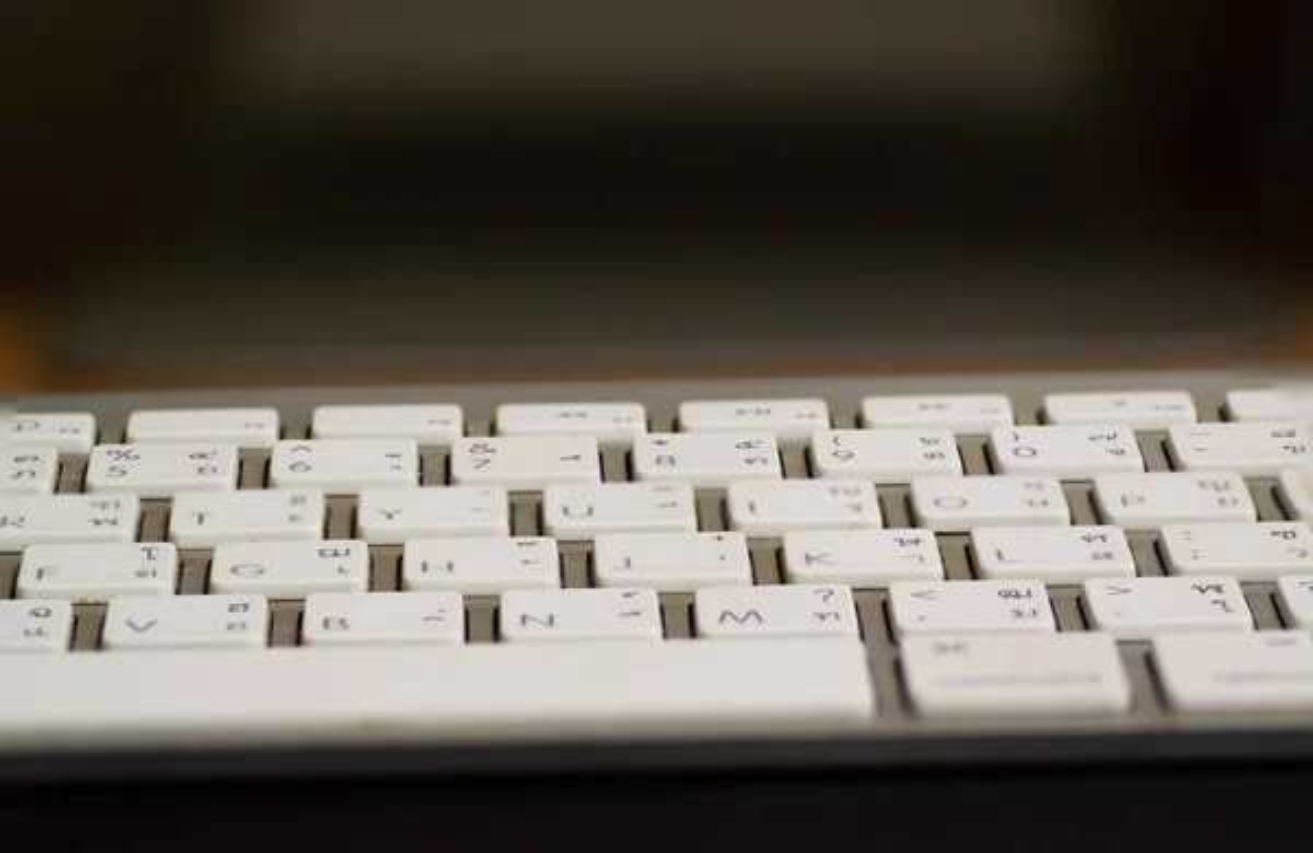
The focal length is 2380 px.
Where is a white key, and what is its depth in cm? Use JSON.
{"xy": [1016, 676], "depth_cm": 21.4}
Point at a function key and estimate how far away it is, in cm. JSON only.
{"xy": [1121, 410], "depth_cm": 24.8}
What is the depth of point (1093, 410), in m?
0.248
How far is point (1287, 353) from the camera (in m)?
0.262
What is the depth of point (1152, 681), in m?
0.216
